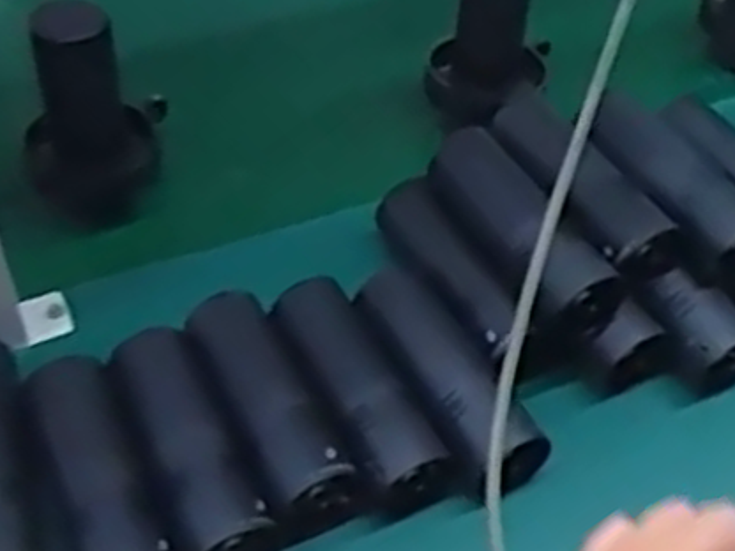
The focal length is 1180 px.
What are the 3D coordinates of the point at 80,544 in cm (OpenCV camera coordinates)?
(-16.0, 15.1, 67.0)

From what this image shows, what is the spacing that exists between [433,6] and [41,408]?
1.517 ft

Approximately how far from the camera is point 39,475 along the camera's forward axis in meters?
0.691

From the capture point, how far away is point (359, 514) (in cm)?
72.8

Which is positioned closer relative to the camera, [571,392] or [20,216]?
[571,392]

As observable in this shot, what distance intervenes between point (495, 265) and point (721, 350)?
168 millimetres

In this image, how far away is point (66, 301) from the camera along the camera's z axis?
83.4 centimetres

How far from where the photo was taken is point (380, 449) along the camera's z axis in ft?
2.432

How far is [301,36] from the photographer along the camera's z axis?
1003mm

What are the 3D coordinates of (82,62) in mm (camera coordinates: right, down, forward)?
(-193, -144, 808)

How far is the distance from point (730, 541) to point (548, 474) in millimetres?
287

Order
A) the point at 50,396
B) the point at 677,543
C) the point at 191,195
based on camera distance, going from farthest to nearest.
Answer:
the point at 191,195 → the point at 50,396 → the point at 677,543

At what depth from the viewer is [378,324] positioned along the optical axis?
2.559ft

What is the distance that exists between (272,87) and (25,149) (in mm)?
211

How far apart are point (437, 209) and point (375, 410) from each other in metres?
0.159

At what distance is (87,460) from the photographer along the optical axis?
706mm

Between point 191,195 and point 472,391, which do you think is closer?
point 472,391

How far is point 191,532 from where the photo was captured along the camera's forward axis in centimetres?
67.6

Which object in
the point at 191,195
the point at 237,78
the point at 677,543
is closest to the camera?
the point at 677,543

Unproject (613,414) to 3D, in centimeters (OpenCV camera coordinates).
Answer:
(16.5, 9.3, 78.7)

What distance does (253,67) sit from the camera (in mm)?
990

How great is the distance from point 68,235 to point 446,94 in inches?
12.35

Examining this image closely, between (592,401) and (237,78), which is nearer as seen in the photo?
(592,401)
